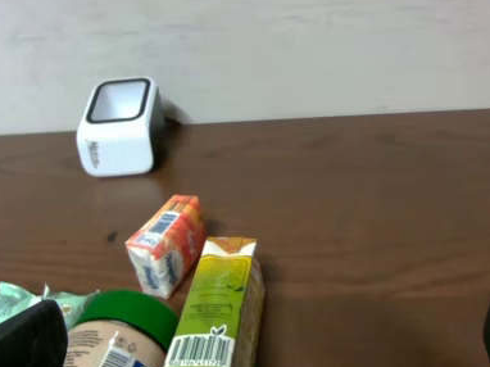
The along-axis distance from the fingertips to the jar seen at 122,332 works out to 98mm.
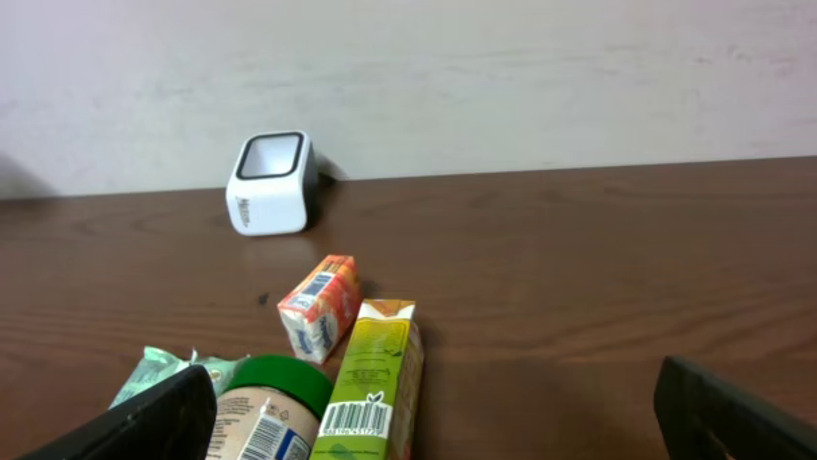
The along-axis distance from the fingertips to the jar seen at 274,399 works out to 98mm.
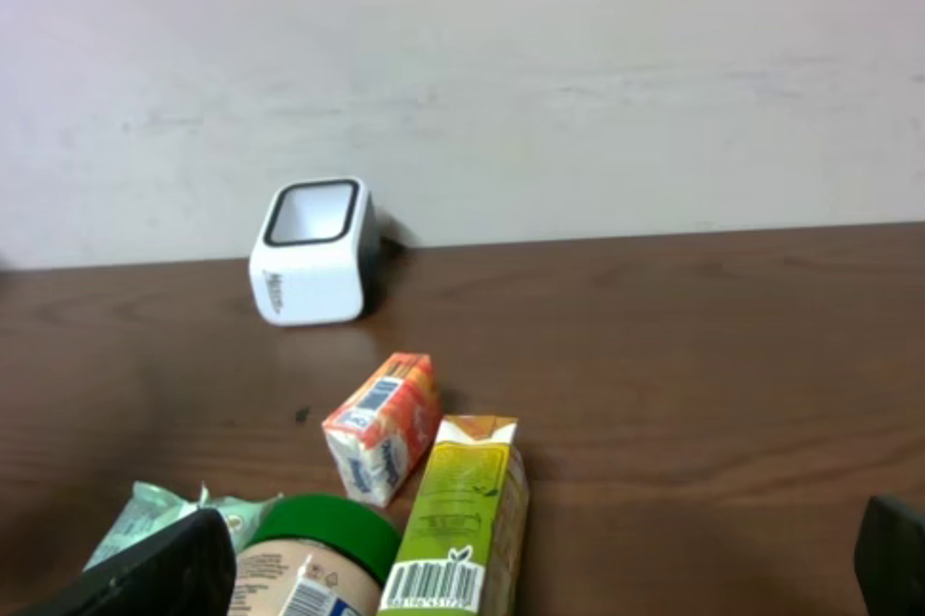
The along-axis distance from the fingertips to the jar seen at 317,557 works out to 98mm.
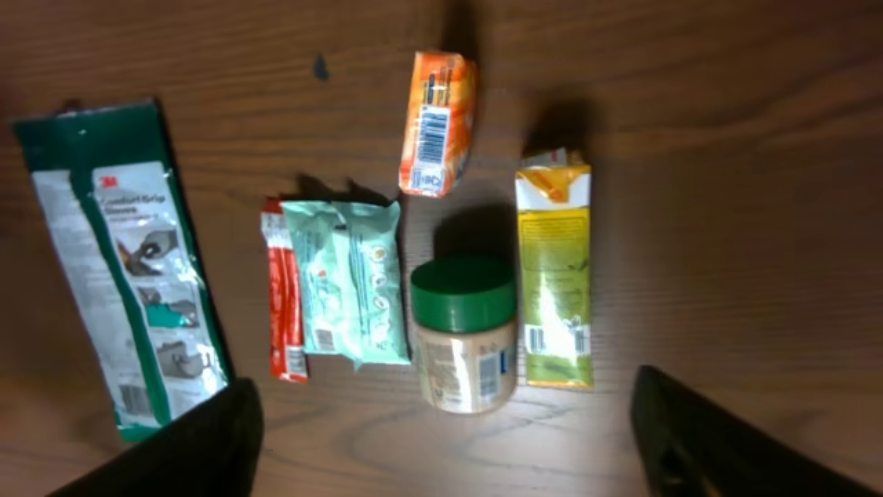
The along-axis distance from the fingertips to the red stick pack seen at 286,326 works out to 216mm.
